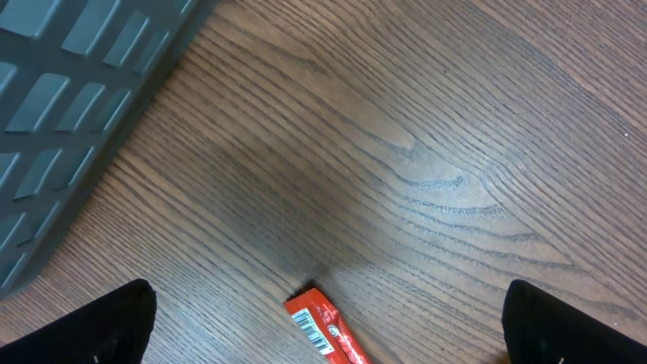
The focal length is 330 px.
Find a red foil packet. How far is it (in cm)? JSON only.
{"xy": [310, 308], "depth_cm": 22.1}
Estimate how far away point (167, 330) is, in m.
0.233
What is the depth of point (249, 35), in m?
0.213
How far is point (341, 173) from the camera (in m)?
0.219
